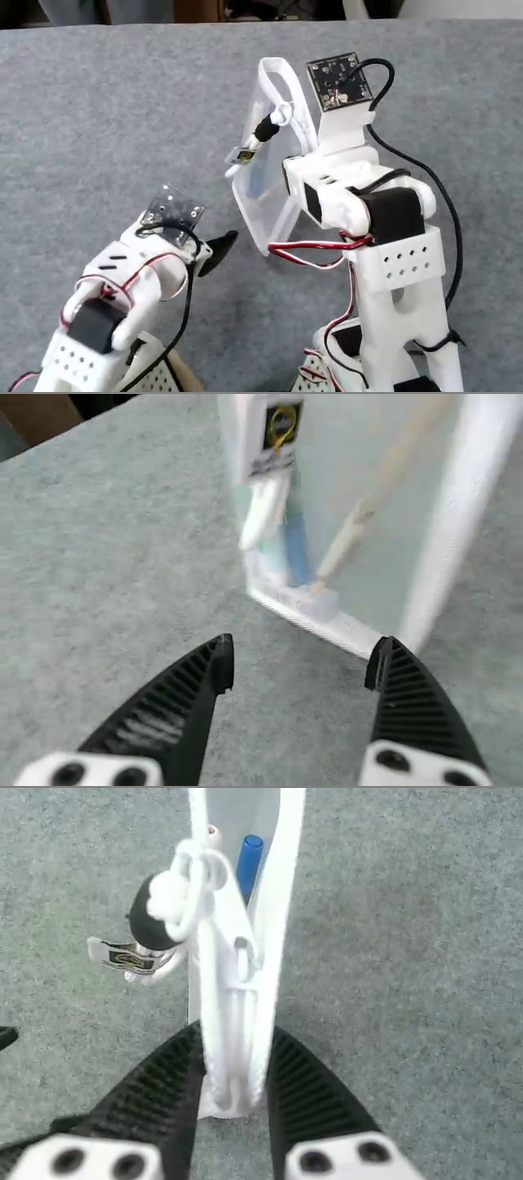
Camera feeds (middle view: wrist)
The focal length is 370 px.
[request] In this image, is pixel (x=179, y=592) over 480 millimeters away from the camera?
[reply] No.
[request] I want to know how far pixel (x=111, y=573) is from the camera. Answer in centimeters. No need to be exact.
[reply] Approx. 30 centimeters.
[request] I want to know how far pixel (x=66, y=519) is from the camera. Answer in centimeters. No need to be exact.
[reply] Approx. 34 centimeters.
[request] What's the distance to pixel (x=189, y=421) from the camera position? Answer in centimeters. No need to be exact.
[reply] Approx. 39 centimeters.
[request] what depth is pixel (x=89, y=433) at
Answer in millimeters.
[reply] Approx. 409 millimeters.
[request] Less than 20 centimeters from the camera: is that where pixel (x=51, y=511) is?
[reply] No.
